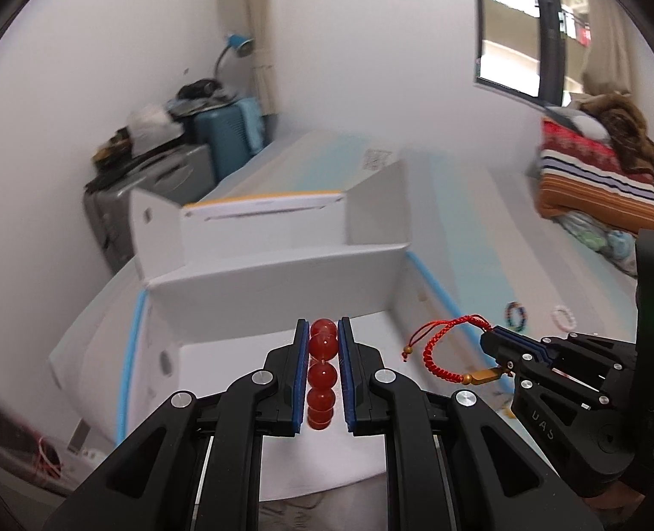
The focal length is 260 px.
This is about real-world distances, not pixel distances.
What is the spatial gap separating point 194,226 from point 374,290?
1.171 ft

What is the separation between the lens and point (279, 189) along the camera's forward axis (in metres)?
0.771

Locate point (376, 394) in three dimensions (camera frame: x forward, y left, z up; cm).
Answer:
(7.4, -1.6, -4.0)

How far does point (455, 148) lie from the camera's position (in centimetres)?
107.7

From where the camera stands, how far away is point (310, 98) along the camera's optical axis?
43.02 inches

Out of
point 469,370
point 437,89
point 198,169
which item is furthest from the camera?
point 437,89

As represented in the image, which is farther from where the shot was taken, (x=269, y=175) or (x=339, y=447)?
(x=269, y=175)

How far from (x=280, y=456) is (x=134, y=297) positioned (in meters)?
0.384

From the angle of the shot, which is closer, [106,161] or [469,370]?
[469,370]

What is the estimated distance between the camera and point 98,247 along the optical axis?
638 millimetres

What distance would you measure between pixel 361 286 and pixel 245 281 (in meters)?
0.151

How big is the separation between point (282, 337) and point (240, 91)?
3.938ft

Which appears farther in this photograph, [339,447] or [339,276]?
[339,276]

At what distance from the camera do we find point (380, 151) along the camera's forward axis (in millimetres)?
1051

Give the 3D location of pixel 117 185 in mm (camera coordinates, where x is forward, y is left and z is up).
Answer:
(528, 572, 220)

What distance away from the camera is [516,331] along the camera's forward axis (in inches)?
14.08

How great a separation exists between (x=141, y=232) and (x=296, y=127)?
1.147 m

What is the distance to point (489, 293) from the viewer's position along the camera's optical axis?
0.440 meters

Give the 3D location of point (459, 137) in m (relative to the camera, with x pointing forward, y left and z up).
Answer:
(1.039, -0.636, 0.613)

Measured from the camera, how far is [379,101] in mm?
1040

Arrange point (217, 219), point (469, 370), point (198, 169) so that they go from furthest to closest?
point (198, 169) → point (217, 219) → point (469, 370)

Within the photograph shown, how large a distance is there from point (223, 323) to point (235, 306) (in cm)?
3.6

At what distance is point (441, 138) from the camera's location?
1068 mm
